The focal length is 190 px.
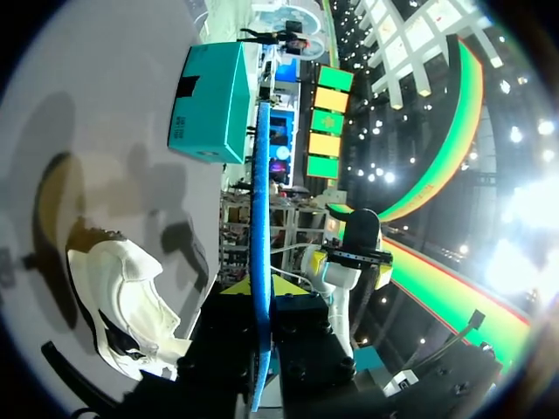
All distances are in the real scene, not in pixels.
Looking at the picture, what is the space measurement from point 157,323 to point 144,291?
0.191 ft

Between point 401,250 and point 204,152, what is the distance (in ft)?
17.55

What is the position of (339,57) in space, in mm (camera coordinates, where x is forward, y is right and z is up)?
(5109, 2604, 5999)

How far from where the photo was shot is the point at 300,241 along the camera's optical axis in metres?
2.48

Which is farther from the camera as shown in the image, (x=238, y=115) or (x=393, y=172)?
(x=393, y=172)

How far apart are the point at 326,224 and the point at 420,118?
4.08 meters

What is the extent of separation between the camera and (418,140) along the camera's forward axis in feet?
11.39

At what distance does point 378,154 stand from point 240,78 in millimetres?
6056

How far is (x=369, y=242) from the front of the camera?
0.30 meters

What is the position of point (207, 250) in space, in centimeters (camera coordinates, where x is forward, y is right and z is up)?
(78.5, -29.7, -18.6)

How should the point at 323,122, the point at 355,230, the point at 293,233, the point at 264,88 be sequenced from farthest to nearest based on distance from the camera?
the point at 323,122 → the point at 264,88 → the point at 293,233 → the point at 355,230

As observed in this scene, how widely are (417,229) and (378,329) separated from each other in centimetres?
329.9

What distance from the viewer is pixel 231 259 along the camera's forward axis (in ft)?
8.79

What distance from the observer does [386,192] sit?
16.169ft

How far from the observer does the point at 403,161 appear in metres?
4.15

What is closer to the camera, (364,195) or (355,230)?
(355,230)

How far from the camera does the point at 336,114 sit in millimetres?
6147

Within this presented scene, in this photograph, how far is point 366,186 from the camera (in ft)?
19.35

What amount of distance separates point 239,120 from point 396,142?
18.005 ft

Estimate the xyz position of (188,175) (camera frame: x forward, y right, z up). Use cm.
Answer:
(51.2, -25.7, 10.0)

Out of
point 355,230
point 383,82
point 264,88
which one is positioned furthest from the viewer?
point 264,88

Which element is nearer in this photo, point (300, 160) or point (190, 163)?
point (190, 163)

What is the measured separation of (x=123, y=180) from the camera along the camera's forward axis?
22.4 centimetres
